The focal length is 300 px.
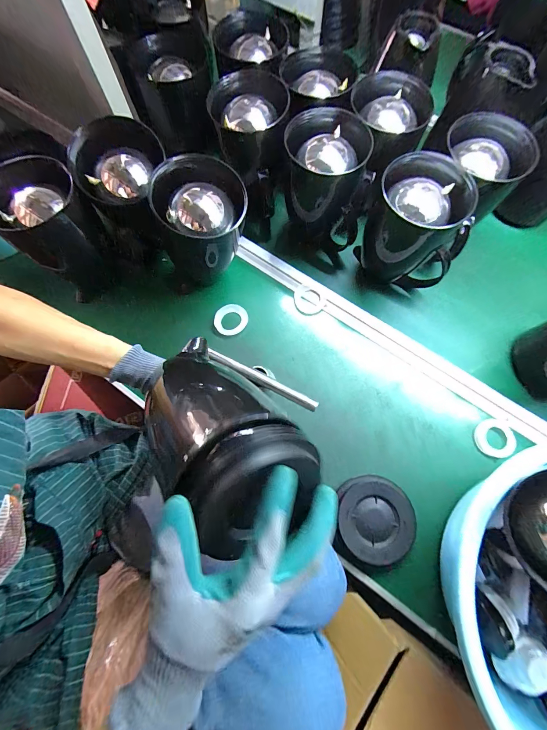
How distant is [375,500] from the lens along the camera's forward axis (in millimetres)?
448

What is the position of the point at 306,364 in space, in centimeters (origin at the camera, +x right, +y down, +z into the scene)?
(5.8, -0.1, 52.5)

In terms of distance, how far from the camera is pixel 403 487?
0.46 metres

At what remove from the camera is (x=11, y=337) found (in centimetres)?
34.0

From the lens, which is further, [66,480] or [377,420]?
[377,420]

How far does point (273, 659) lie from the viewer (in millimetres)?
318

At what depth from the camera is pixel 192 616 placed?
7.72 inches

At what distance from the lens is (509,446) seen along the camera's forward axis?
0.48 m

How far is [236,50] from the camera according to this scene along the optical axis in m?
0.56

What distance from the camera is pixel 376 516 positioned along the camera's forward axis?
442 millimetres

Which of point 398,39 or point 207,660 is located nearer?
point 207,660

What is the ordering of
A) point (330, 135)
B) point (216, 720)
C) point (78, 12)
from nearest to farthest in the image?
point (216, 720)
point (78, 12)
point (330, 135)

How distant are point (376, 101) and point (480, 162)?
0.640 ft

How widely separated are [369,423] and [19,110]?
1056mm

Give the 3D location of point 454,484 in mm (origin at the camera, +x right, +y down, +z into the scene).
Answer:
(281, 185, 462)

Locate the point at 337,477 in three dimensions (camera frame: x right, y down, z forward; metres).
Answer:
(0.100, 0.175, 0.465)

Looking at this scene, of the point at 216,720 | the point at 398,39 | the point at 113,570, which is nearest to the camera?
the point at 216,720

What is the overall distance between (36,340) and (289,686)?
18.30 inches

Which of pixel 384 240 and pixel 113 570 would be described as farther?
pixel 384 240

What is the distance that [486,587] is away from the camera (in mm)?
390

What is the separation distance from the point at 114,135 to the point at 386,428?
0.62 meters

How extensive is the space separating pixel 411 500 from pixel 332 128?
58.7 cm

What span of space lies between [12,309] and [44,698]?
417mm
